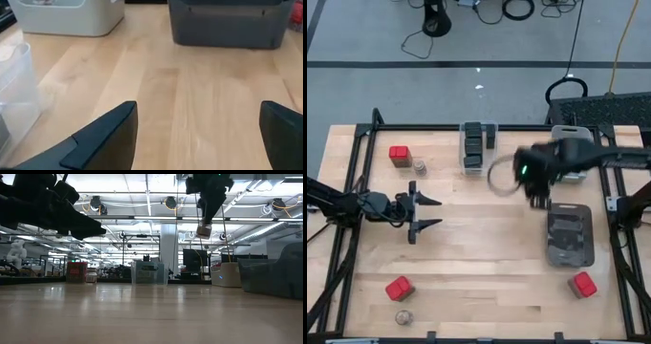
(1) Depth of the dark bin at column 229, row 12 from the viewer? Reply in plain English.
Solution: The distance between the lens and the dark bin at column 229, row 12 is 40.8 cm.
(2) Identify whichever of the spot at column 172, row 58 and the spot at column 187, row 87 lies farther from the camera. Reply in plain English.
Solution: Measured from the camera, the farther of the spot at column 172, row 58 and the spot at column 187, row 87 is the spot at column 172, row 58.
(3) For this photo, is the spot at column 266, row 77 or the spot at column 80, row 165 closer to the camera? Reply in plain English.
Solution: In this photo, of the spot at column 266, row 77 and the spot at column 80, row 165, the one closer to the camera is the spot at column 80, row 165.
(4) How far away from the viewer does the spot at column 86, row 141 sit? Reply in plain English.
Solution: The spot at column 86, row 141 has a depth from the camera of 7.5 cm.
(5) Say whether the spot at column 16, row 69 is located less than 50 cm from the camera that shot this. (Y/N)
Solution: Y.
